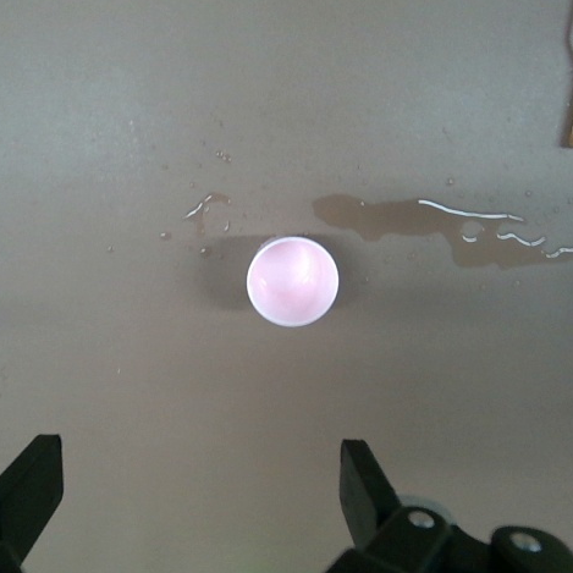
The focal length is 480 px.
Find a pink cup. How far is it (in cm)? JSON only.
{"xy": [292, 281], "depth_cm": 43.7}
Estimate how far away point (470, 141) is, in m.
0.448
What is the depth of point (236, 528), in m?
0.567
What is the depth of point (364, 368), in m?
0.511
